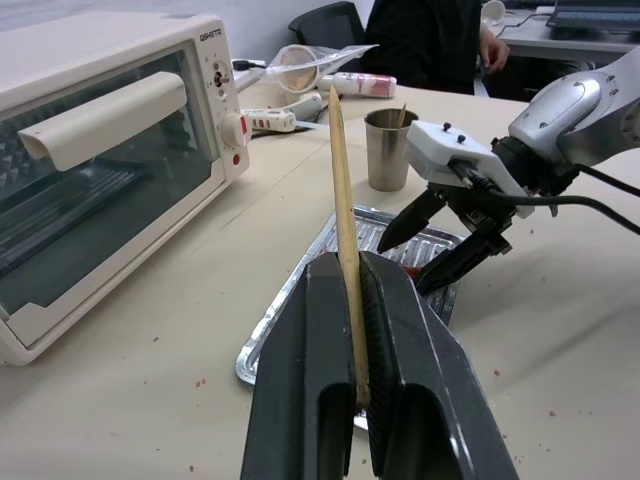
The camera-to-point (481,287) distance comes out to 342 mm.
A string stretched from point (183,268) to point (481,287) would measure 283 mm.
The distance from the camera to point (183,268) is 395 mm.
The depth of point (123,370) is 303 mm.
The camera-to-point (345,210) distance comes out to 108 mm.
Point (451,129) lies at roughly 281 mm from the camera.
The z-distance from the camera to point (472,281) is 348 mm.
